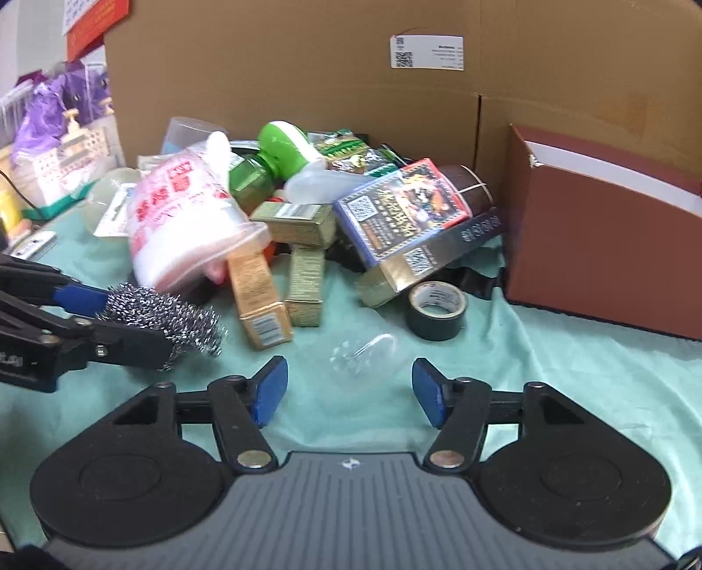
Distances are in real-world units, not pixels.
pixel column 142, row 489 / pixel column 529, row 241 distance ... 22.9 cm
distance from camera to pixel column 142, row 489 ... 4.0 cm
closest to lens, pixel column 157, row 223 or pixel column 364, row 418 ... pixel column 364, row 418
